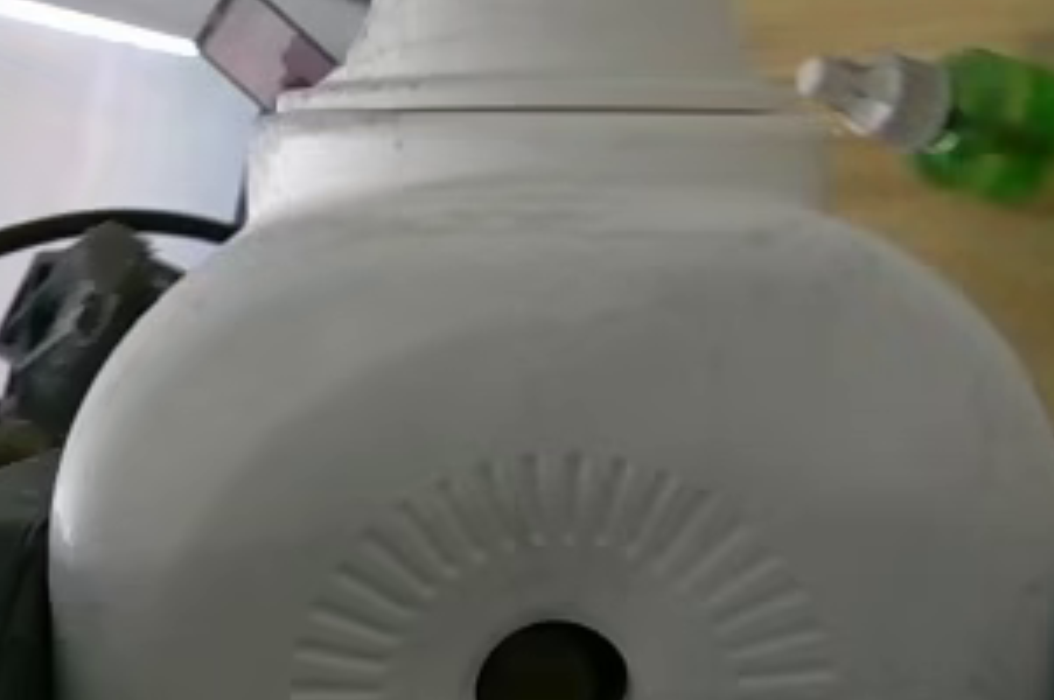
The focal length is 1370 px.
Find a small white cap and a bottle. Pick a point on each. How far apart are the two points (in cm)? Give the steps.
Small white cap: pixel (887, 96), depth ≈ 40.7 cm
Bottle: pixel (982, 120), depth ≈ 41.2 cm
Difference in the image plane ≈ 3.1 cm
Depth difference = 41.2 − 40.7 = 0.5 cm
Total distance = √(difference in the image plane² + depth difference²) = √(3.1² + 0.5²) = 3.1 cm
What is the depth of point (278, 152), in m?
0.082
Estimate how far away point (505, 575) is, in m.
0.072
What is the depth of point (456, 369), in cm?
7.0
